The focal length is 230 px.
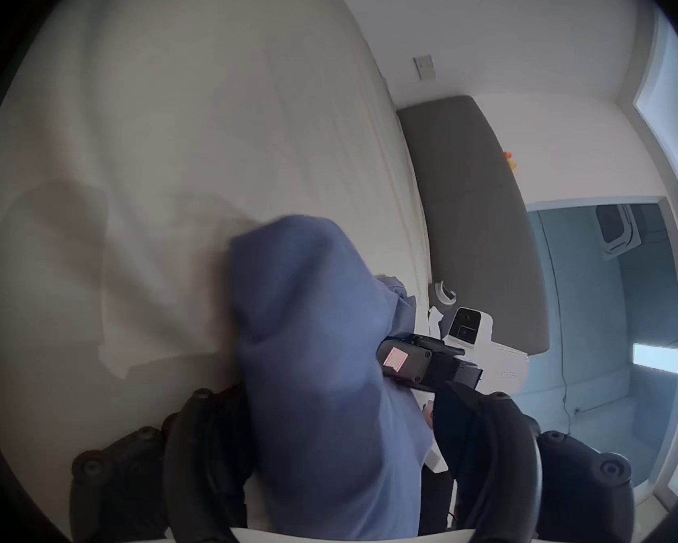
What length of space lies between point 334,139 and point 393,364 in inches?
8.21

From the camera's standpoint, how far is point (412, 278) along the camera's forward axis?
0.43 m

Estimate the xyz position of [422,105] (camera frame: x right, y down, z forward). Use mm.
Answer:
(481, -1013, 1092)

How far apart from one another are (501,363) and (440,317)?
495 mm

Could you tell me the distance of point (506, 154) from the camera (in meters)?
0.86

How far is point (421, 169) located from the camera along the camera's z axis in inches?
40.02

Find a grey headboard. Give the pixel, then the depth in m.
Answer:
(483, 224), 0.836 m

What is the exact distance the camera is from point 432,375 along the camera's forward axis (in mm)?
182

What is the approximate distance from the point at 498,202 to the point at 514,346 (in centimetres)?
61.6

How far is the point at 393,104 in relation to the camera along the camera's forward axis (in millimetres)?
1011

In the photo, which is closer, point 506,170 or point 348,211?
point 348,211

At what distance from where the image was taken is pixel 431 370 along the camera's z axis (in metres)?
0.18

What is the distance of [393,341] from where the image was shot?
192 millimetres

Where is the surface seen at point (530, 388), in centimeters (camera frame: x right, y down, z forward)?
(275.5, 167.6, 222.8)

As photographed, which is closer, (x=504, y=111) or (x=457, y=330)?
(x=457, y=330)

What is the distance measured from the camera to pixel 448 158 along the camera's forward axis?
3.155 feet

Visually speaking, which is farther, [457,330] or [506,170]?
[506,170]

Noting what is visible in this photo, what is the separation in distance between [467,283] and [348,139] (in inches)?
31.88
